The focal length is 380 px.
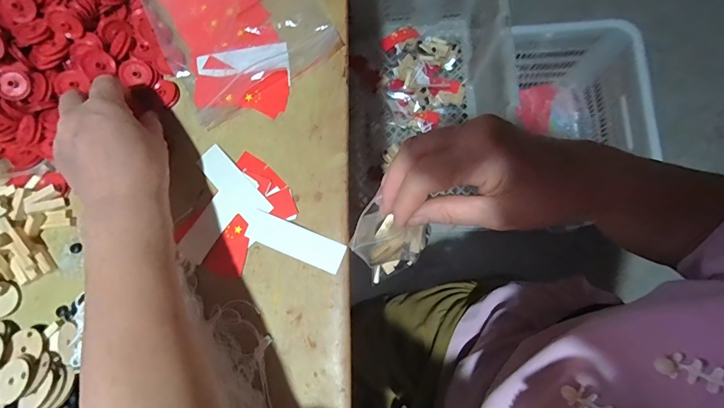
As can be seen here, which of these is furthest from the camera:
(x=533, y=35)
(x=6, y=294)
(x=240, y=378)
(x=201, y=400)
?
(x=533, y=35)

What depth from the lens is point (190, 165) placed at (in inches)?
14.24

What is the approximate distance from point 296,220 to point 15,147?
28.1cm

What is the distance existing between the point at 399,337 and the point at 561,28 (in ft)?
2.272

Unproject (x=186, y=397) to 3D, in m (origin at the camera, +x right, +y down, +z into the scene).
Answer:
(-0.100, 0.110, 0.216)

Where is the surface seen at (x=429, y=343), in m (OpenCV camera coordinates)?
(0.088, 0.182, 0.496)

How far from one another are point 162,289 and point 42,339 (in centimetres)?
18.7

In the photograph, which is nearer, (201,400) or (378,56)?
(201,400)

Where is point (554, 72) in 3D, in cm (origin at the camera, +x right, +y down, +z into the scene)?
(45.9, -31.4, 90.5)

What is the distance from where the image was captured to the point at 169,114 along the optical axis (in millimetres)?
369

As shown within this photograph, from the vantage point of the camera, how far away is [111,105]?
291mm

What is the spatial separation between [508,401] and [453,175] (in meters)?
0.221

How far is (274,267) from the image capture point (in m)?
0.338

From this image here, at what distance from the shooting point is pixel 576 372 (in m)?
0.277

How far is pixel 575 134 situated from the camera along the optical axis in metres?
0.924

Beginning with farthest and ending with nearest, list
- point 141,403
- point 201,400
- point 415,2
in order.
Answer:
point 415,2
point 201,400
point 141,403

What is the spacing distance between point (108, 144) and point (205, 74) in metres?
0.122

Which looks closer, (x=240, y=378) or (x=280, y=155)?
(x=240, y=378)

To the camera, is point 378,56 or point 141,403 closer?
point 141,403

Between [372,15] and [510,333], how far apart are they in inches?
23.40

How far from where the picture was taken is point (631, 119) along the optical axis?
2.464 ft

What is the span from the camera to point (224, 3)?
384 mm

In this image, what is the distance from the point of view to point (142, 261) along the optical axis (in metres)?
0.250
